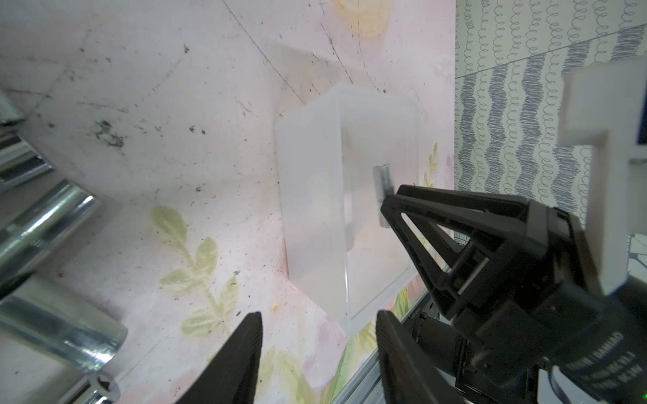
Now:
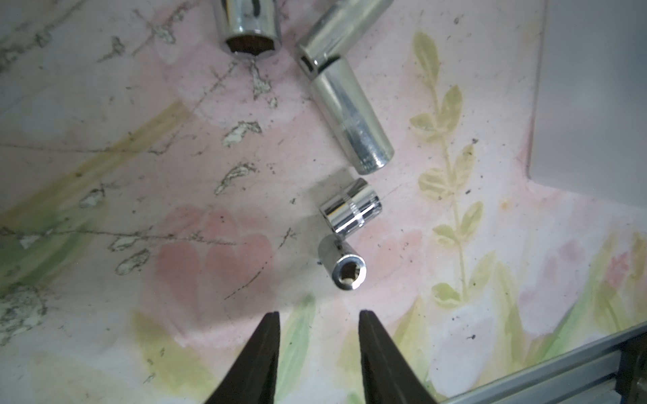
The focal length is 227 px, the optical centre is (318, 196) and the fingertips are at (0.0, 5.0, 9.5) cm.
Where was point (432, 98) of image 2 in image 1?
[184, 254]
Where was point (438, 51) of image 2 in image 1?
[183, 216]
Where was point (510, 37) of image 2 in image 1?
[253, 190]
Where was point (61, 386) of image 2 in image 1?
out of view
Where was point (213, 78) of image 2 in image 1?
out of view
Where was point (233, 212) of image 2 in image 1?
out of view
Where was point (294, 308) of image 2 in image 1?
out of view
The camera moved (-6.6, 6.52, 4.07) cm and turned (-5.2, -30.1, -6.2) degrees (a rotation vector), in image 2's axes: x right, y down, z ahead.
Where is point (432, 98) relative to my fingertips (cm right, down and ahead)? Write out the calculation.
Same point in image 1: (184, 254)
Lens distortion: small
Without the rotation = (184, 254) rotated by (5.2, 30.1, 6.2) degrees = (314, 219)
Disparity in y = 219 − 98 = 121 px
Pixels from centre = 219 − 196 = 23 px
Depth = (focal length × move down − pixels from centre × move ahead) ÷ disparity = (227 × 6.52 − 23 × 4.07) ÷ 121 = (1480.04 − 93.61) ÷ 121 = 1386.43 ÷ 121 = 11.5 cm
Right of the camera ≈ 5.8 cm
Down from the camera ≈ -4.7 cm
From the fingertips = (right, down, depth) − fingertips = (5.8, -4.7, 11.5) − (0.0, 5.0, 9.5) = (5.8, -9.7, 2.0) cm
Between the fingers? no
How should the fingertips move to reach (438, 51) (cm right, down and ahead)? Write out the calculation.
Same point in image 1: (183, 216)
Lens distortion: small
Without the rotation = (183, 216) rotated by (5.2, 30.1, 6.2) degrees = (315, 187)
Disparity in y = 187 − 51 = 136 px
Pixels from centre = 187 − 196 = -9 px
Depth = (focal length × move down − pixels from centre × move ahead) ÷ disparity = (227 × 6.52 − (-9) × 4.07) ÷ 136 = (1480.04 − (-36.63)) ÷ 136 = 1516.67 ÷ 136 = 11.2 cm
Right of the camera ≈ 5.9 cm
Down from the camera ≈ -6.7 cm
From the fingertips = (right, down, depth) − fingertips = (5.9, -6.7, 11.2) − (0.0, 5.0, 9.5) = (5.9, -11.7, 1.7) cm
Between the fingers? no
